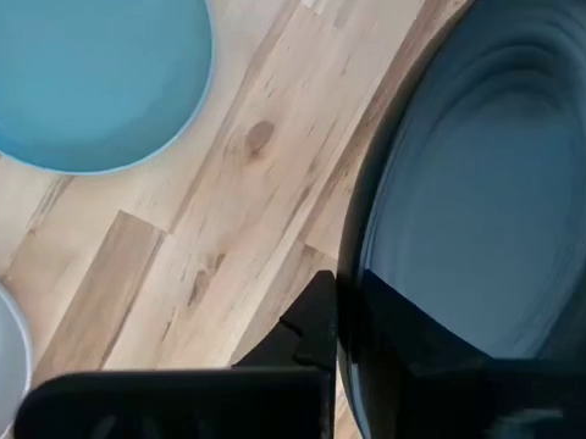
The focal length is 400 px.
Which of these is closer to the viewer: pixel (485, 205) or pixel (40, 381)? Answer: Pixel (485, 205).
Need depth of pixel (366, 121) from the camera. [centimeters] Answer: Approx. 32.9 centimeters.
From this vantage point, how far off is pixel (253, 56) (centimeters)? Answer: Approx. 30.9 centimeters.
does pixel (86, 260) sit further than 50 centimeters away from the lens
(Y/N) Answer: N.
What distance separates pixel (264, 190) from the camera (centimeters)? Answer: Approx. 32.3 centimeters.
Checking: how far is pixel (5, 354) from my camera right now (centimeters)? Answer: Approx. 30.7 centimeters.
